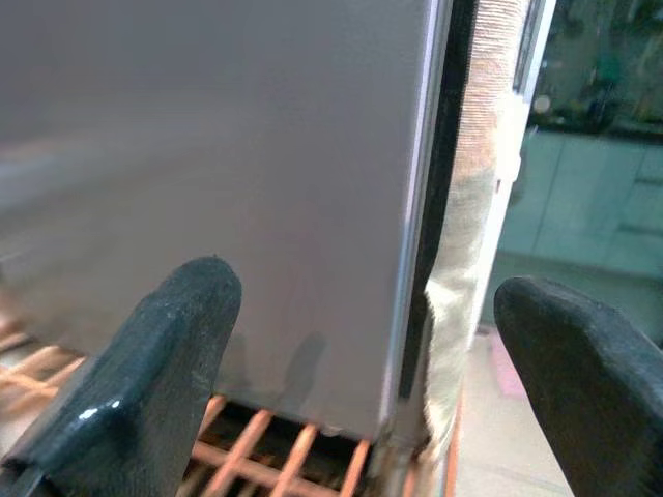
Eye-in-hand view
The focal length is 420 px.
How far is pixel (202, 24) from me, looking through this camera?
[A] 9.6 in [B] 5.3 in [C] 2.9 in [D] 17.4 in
A
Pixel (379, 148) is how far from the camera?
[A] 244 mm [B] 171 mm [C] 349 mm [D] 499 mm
A
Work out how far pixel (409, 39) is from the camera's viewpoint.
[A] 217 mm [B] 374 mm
A
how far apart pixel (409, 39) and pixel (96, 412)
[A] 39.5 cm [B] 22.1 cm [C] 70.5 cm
B
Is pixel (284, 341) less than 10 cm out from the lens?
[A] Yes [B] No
B
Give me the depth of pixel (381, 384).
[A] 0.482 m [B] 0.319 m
B
